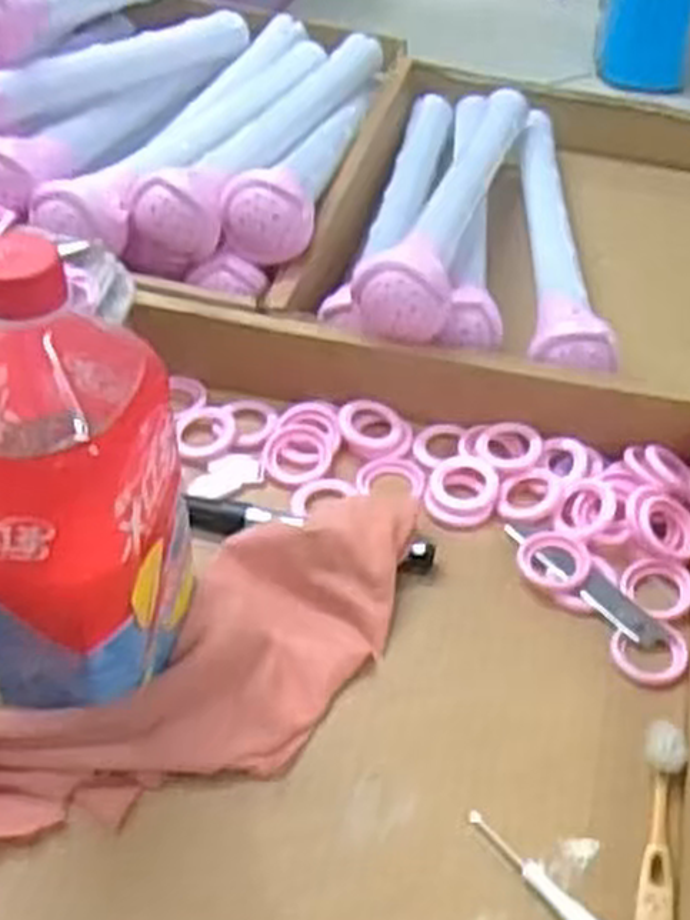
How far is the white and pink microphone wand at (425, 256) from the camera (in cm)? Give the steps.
Opposite edges: (493, 91), (396, 342)
Actual size ≈ 17.3 cm
Apparent size = √((493 - 396)² + (342 - 91)²) = 269 px
Focal length ≈ 1140 px
Distance = focal length × actual size / apparent size = 1140 × 17.3 / 269 = 73.3 cm
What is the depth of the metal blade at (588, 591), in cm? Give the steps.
Opposite edges: (516, 524), (662, 648)
Actual size ≈ 9.7 cm
Apparent size = √((662 - 516)² + (648 - 524)²) = 192 px
Distance = focal length × actual size / apparent size = 1140 × 9.7 / 192 = 57.6 cm
